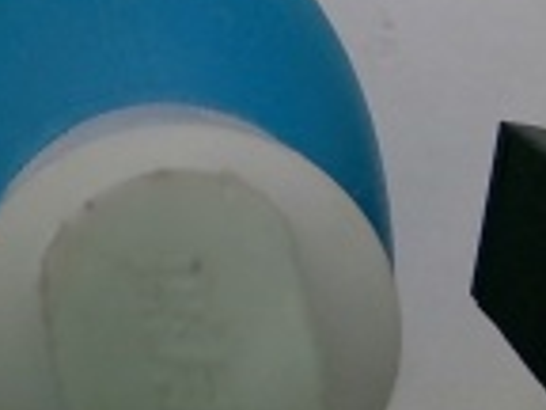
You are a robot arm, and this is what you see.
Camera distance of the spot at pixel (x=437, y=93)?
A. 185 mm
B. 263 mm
B
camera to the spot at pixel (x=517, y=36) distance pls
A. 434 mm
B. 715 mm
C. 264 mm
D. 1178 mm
C
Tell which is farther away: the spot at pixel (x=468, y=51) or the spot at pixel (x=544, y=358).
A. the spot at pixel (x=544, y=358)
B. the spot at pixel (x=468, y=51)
B
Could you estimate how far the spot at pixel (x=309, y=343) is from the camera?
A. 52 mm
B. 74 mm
A
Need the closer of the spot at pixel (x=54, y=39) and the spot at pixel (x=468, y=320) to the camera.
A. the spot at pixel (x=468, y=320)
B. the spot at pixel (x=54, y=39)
B
